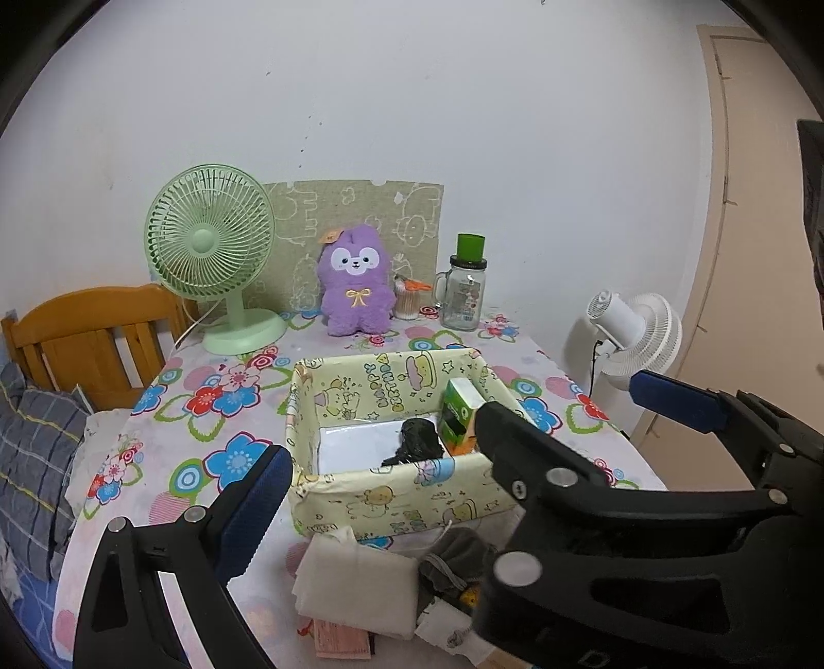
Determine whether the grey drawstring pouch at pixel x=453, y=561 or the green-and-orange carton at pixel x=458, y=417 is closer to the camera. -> The grey drawstring pouch.
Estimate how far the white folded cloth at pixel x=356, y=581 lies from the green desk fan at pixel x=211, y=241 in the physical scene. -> 441mm.
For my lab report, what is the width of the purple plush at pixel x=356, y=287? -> 140mm.
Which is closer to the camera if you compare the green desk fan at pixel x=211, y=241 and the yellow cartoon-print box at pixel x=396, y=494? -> The yellow cartoon-print box.
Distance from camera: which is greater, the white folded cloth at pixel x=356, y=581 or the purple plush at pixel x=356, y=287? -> The purple plush.
